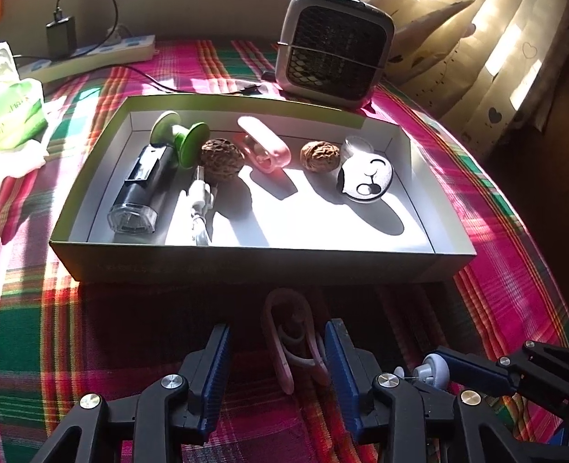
<question>Length of the straight line joining the shallow open box seen at column 260, row 259 and the pink case seen at column 265, row 147? Measure in meters. Tell me briefly.</question>
<answer>My estimate is 0.093 m.</answer>
<question>depth of the shallow open box seen at column 260, row 259
Measure in meters. Tell me briefly.</question>
<answer>Somewhere near 0.127 m.</answer>
<question>Okay, the small grey heater seen at column 338, row 53 versus the pink case seen at column 265, row 147: which one's closer to the camera? Tell me briefly.</question>
<answer>The pink case is closest.</answer>
<question>Measure how much further back the green spool seen at column 180, row 138 is relative to the pink clip seen at column 284, row 372. Measure in meters. Tell me briefly.</question>
<answer>Around 0.056 m deeper.</answer>
